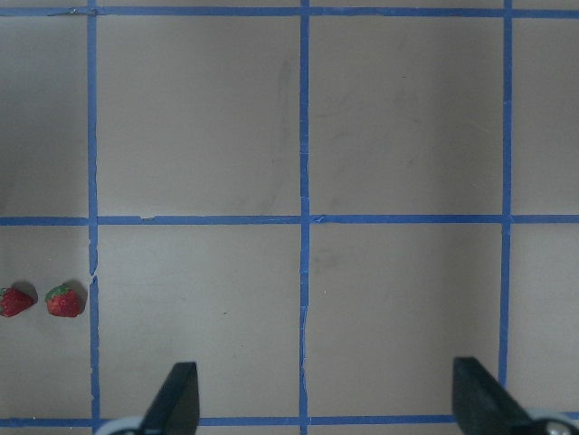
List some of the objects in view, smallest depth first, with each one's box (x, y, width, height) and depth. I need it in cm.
- red strawberry: [0, 287, 34, 30], 46.2 cm
- red strawberry: [45, 285, 36, 32], 46.4 cm

